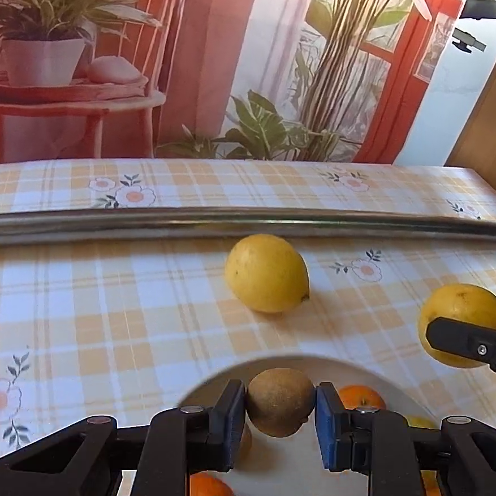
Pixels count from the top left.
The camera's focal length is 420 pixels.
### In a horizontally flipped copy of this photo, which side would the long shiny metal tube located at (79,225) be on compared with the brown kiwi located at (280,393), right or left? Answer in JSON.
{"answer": "right"}

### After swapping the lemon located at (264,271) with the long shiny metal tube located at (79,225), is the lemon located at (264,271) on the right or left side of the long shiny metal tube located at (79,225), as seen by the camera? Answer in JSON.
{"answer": "left"}

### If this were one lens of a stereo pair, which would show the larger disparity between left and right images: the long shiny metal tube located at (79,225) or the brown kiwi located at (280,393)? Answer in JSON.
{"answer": "the brown kiwi"}

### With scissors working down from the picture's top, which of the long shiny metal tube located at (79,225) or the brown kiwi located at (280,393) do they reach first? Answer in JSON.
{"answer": "the long shiny metal tube"}

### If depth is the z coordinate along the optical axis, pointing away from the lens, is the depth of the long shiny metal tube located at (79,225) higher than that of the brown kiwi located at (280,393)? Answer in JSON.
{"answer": "yes"}

